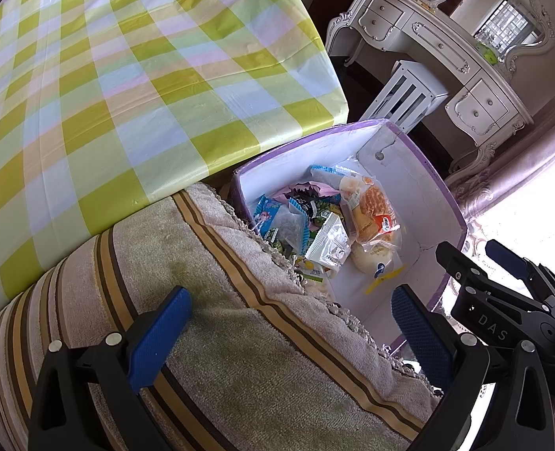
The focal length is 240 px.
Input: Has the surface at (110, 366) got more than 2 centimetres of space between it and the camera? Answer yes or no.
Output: yes
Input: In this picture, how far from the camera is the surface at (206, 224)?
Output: Depth: 16.6 centimetres.
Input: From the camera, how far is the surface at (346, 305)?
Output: Its depth is about 32.4 centimetres.
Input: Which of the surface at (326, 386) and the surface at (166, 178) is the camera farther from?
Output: That's the surface at (166, 178).
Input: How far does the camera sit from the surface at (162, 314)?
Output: I'd say 8.4 centimetres.
